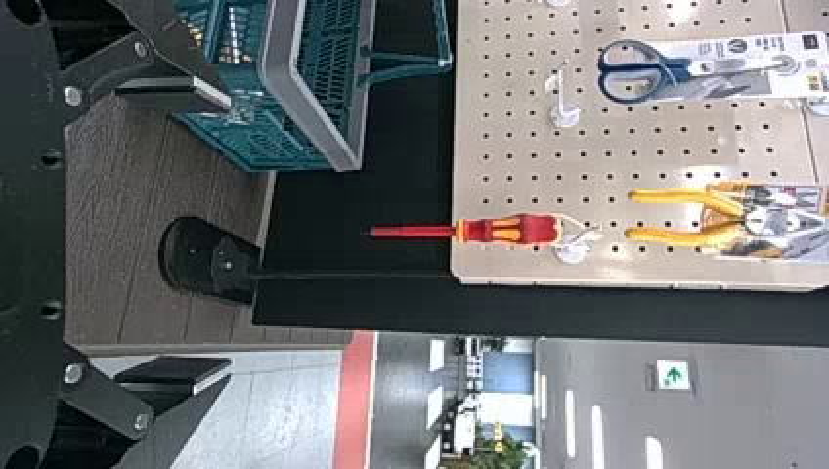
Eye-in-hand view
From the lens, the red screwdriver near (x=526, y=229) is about 15.7 inches away.
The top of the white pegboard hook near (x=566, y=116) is 16.4 inches above the table.
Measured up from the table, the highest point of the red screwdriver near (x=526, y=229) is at 15.3 inches.
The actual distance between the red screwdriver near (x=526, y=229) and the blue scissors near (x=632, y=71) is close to 8.0 inches.
